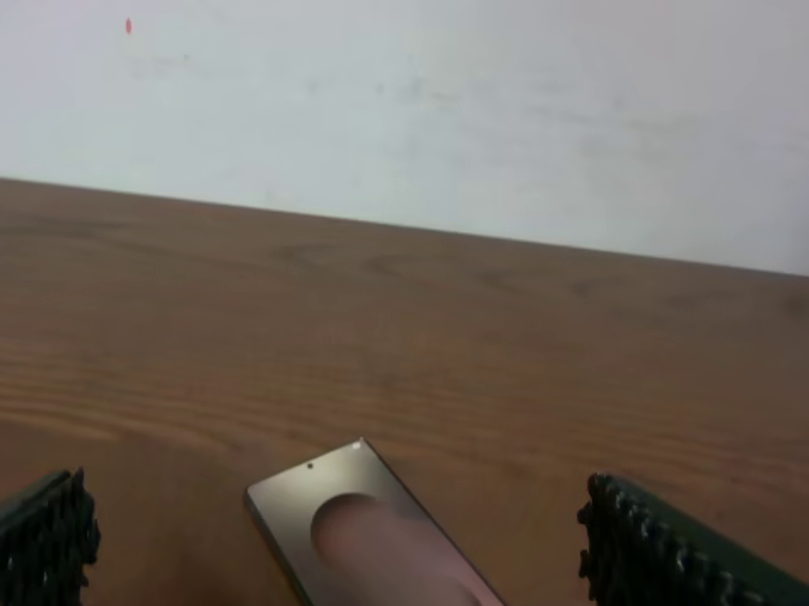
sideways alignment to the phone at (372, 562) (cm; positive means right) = 1.0
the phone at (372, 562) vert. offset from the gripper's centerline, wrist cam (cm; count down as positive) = 14.9
